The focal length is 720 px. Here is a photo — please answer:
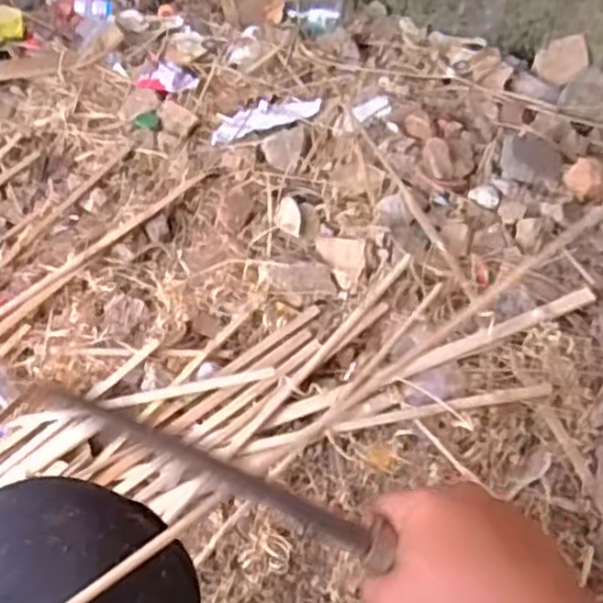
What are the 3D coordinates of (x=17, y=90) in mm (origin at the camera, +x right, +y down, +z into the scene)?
(-526, -389, 1345)

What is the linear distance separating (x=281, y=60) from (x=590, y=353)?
780 millimetres

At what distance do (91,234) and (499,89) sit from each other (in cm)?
73.6

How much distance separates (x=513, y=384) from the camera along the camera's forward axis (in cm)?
91.6

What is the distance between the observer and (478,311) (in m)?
0.97

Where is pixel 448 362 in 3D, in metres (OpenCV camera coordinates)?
(0.185, 0.078, 0.918)

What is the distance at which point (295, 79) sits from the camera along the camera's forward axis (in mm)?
1339

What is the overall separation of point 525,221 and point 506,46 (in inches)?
18.31

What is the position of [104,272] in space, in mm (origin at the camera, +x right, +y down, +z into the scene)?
(-287, -42, 1043)

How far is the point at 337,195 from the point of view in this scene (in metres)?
1.14

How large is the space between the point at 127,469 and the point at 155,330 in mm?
205

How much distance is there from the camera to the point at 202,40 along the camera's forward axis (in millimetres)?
1392

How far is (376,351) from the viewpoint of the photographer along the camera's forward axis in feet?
3.10

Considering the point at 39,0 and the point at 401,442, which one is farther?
the point at 39,0

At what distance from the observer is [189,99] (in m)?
1.28

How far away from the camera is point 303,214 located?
1108 millimetres

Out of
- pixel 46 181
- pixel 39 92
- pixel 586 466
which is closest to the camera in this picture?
pixel 586 466

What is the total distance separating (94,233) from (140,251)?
0.09 metres

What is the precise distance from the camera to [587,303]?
3.139 ft

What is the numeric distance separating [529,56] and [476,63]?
0.12m

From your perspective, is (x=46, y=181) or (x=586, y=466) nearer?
(x=586, y=466)

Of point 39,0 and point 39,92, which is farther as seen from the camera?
point 39,0

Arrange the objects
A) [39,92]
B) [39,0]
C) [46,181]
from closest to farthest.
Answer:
[46,181]
[39,92]
[39,0]
